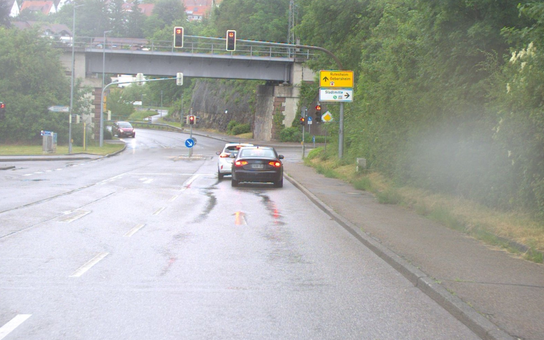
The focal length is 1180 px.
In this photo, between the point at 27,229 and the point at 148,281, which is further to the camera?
the point at 27,229

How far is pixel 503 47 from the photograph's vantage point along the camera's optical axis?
89.1ft

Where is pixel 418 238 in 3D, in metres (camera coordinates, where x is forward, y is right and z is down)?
(19.60, 2.45, 1.14)

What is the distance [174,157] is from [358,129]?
68.9 ft

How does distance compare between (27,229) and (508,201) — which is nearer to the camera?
(27,229)

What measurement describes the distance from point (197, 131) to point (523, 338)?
219ft

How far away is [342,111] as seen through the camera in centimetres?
6581

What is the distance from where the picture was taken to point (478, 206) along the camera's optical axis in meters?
26.3

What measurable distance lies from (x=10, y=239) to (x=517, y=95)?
10202 mm

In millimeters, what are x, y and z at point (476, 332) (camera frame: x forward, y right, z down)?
(9784, 1698, 1339)

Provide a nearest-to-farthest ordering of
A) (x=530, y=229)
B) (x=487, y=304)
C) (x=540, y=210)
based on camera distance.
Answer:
(x=487, y=304) → (x=530, y=229) → (x=540, y=210)

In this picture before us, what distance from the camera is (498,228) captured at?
67.9 ft

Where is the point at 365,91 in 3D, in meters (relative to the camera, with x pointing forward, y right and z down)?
(55.17, 4.38, -3.66)

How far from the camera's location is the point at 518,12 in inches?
1055

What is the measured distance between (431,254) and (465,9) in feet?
42.2

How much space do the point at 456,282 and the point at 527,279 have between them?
1.51 meters

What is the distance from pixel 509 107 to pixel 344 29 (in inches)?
1760

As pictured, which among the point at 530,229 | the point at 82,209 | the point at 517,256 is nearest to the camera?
the point at 517,256

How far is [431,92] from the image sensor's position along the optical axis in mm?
34489

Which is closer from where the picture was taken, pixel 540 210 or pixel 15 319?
pixel 15 319

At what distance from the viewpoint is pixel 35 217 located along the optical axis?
2336 cm

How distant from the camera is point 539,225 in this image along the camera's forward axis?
20.3 metres

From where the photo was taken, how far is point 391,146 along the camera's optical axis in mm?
42551
